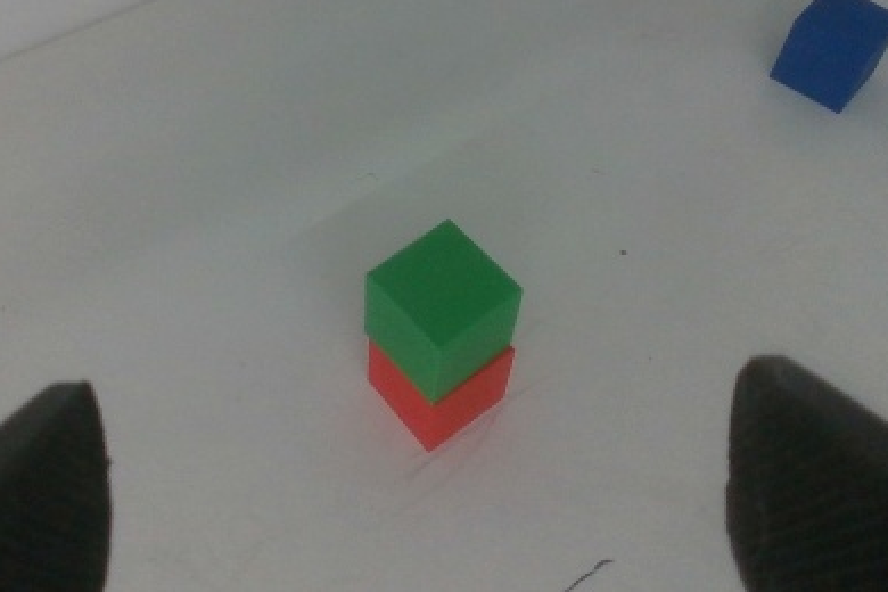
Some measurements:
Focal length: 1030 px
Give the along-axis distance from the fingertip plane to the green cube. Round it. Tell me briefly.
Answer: 12 inches more.
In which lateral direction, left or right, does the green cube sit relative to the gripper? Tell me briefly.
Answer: Going by the photo, right.
